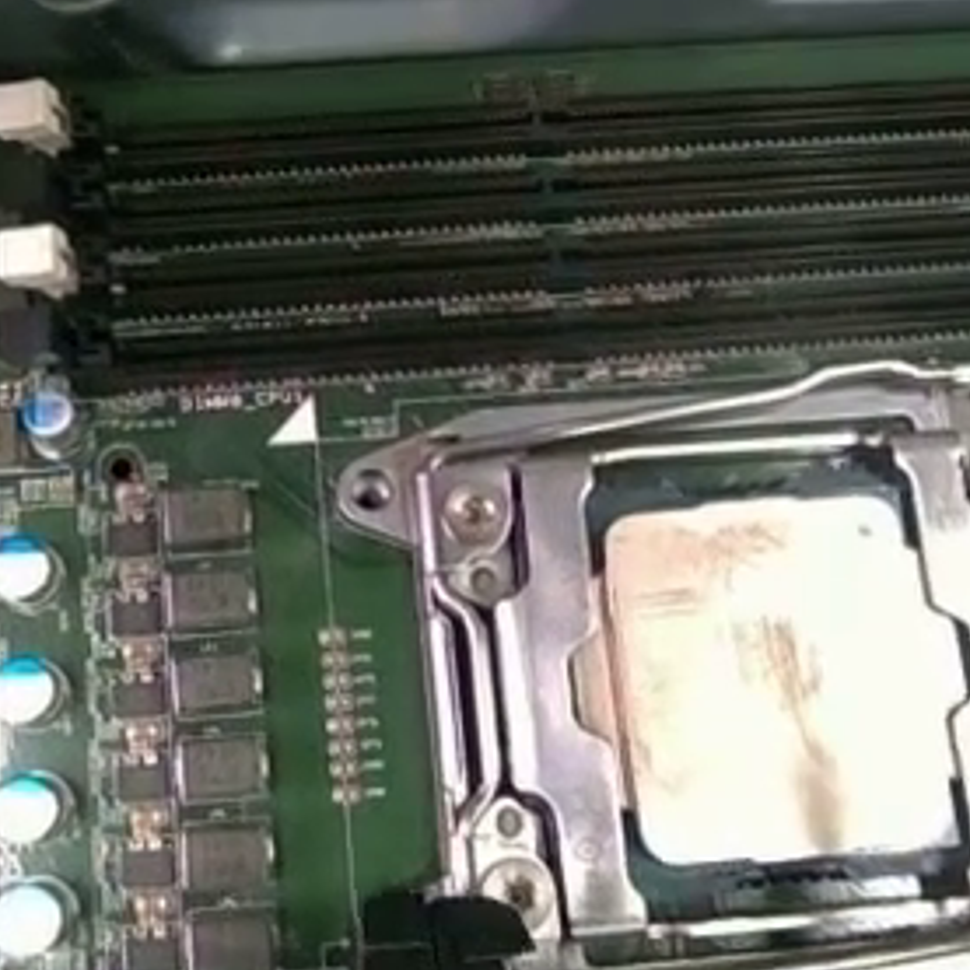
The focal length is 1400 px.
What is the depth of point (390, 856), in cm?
17.0
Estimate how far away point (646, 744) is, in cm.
16.7
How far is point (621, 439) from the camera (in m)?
0.18
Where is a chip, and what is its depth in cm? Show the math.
Location: (201, 597)
Edges: (166, 602), (253, 602)
Span in pixels = 253 - 166 = 87 px
Actual span ≈ 1.1 cm
Depth = focal length * actual span / span in pixels = 1400 * 1.1 / 87 = 17.7 cm
